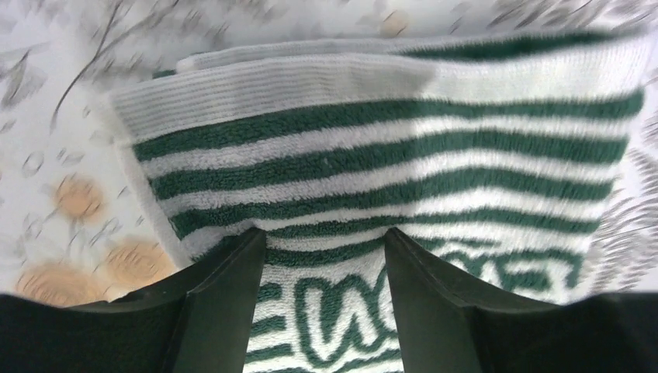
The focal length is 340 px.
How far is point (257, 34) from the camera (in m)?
0.121
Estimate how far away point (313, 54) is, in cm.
12.3
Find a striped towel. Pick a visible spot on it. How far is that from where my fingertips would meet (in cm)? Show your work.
Where the fingertips would meet: at (324, 233), depth ~ 14.9 cm
Striped towel: at (325, 141), depth ~ 12.8 cm
Ahead = object depth - fingertip depth = 12.8 - 14.9 = -2.1 cm
Right of the fingertips ~ 0.1 cm
Down from the fingertips ~ -3.8 cm
Distance = sqrt(ahead**2 + right**2 + down**2) = sqrt((-2.1)**2 + 0.1**2 + (-3.8)**2) = 4.3 cm
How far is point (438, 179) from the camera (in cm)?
13.8
